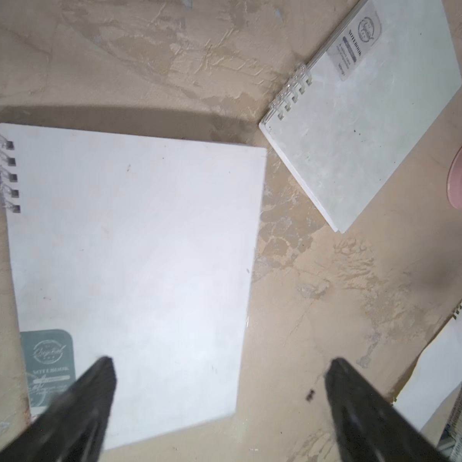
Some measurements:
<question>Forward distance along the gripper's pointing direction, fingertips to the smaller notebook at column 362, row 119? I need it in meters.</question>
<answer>Approx. 0.210 meters</answer>
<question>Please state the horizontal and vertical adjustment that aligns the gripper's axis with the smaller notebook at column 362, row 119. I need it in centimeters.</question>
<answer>Right: 13.7 centimeters, up: 5.9 centimeters</answer>
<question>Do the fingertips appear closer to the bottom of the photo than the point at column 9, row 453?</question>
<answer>No</answer>
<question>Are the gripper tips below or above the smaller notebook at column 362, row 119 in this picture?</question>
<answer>Below</answer>
